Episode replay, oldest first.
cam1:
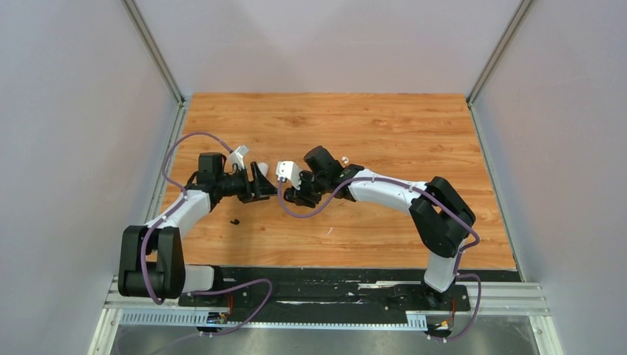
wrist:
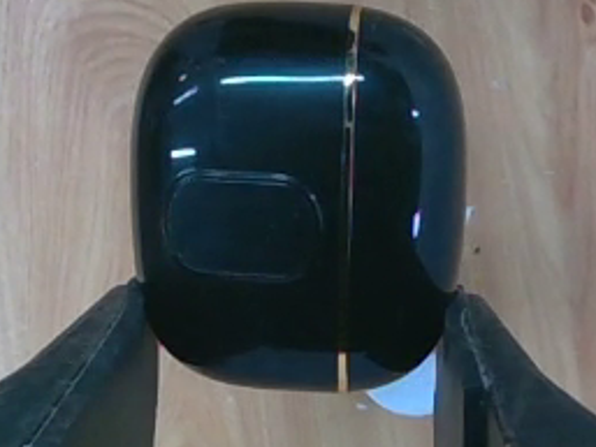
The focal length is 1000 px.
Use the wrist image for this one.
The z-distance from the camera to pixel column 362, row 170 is 12cm.
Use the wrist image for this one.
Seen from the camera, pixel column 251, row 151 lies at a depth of 13cm.
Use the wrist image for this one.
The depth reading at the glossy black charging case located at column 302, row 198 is 13cm.
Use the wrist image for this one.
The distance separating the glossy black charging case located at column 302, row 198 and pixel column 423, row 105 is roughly 2cm.
